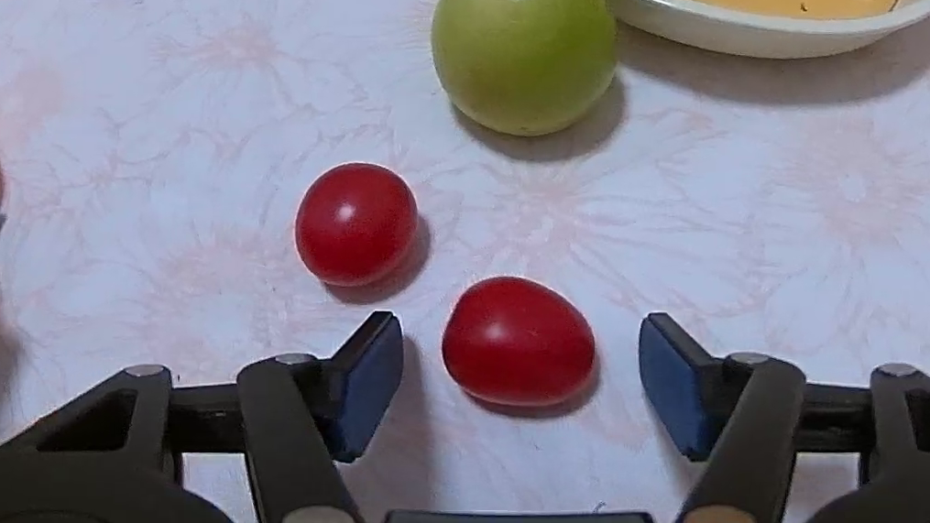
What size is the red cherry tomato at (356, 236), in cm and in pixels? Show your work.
True size ≈ 3.1 cm
Edges: (356, 163), (356, 286)
Size in the image = 286 − 163 = 123 px
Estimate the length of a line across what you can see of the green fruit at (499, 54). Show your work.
True size ≈ 5.1 cm
Edges: (442, 83), (605, 2)
Size in the image = √((605 − 442)² + (83 − 2)²) = 182 px
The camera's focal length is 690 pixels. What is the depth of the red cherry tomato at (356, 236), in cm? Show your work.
Depth = focal length × true size / size in the image = 690 × 3.1 / 123 = 17.4 cm
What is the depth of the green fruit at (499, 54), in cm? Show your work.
Depth = focal length × true size / size in the image = 690 × 5.1 / 182 = 19.3 cm
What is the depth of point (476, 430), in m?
0.16
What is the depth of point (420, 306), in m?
0.18
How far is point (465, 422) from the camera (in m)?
0.16
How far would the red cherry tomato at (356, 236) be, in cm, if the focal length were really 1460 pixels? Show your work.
Depth = focal length × true size / size in the image = 1460 × 3.1 / 123 = 36.8 cm
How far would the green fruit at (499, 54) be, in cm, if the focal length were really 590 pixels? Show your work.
Depth = focal length × true size / size in the image = 590 × 5.1 / 182 = 16.5 cm
